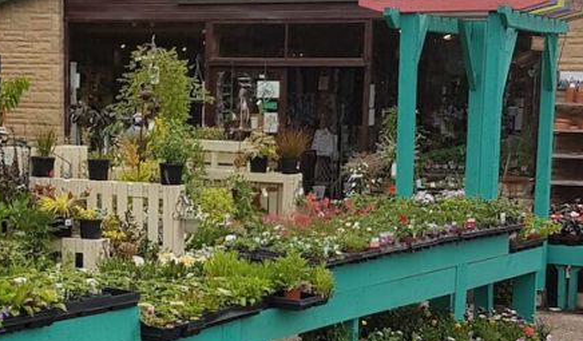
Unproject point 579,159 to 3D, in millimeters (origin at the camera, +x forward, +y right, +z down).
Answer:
(16118, 3570, -123)

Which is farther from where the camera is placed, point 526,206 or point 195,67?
point 195,67

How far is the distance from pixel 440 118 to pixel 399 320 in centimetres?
775

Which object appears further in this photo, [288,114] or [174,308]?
[288,114]

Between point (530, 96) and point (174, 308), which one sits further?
point (530, 96)

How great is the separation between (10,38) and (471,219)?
10.5 meters

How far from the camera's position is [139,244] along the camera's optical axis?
28.2ft

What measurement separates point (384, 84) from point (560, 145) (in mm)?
2389

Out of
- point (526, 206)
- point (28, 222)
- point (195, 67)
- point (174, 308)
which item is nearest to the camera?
point (174, 308)

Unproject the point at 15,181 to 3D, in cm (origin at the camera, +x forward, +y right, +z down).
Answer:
(835, -186, 7)

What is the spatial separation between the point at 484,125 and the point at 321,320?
147 inches

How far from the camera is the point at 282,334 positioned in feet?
24.6

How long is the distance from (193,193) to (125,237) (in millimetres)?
994

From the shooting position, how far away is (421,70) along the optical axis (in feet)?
56.2

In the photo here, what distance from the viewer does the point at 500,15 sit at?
10757 mm

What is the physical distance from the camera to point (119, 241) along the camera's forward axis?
850 centimetres

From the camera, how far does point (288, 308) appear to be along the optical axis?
24.0ft

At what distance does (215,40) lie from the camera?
688 inches

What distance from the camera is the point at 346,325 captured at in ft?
28.0

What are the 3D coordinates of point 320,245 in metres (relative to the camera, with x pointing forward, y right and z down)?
(8.01, 0.18, 0.48)

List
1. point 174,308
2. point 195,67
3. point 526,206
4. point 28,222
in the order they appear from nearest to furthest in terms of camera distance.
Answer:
point 174,308 < point 28,222 < point 526,206 < point 195,67

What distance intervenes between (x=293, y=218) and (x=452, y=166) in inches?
298

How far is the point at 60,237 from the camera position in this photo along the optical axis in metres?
8.17
